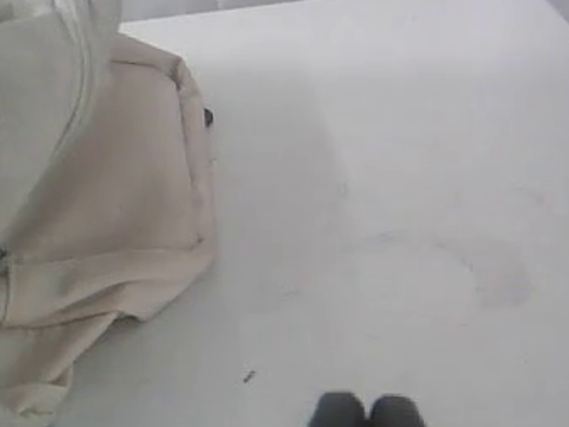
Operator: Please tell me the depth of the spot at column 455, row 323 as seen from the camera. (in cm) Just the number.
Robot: 36.2
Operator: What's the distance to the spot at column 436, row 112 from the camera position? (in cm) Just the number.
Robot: 52.6
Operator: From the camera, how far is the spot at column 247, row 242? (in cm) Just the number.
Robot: 43.3
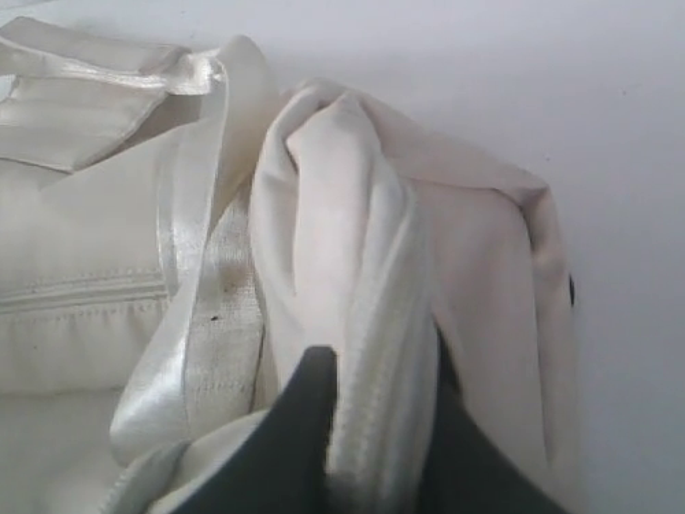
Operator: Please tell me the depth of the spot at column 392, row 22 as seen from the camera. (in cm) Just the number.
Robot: 30.4
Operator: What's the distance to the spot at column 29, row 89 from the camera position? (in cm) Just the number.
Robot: 35.8
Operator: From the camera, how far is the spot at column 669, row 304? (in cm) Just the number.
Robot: 22.7
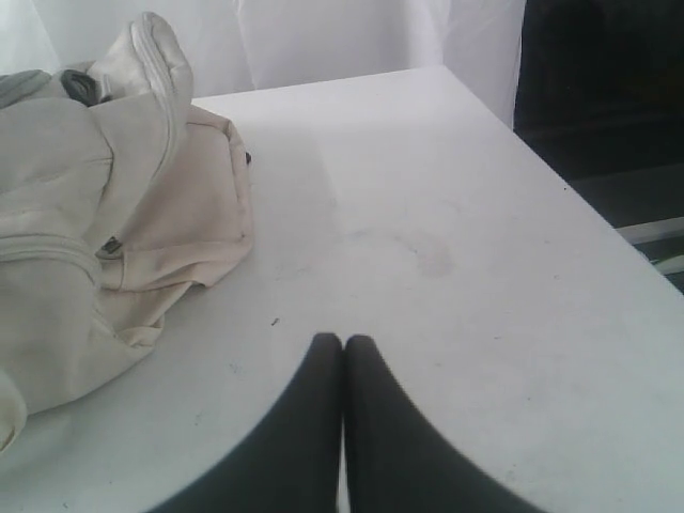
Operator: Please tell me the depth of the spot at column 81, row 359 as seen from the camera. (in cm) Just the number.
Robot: 28.4
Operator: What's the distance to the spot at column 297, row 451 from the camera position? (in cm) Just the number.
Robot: 7.2
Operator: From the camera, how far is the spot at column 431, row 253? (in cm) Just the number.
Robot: 39.6
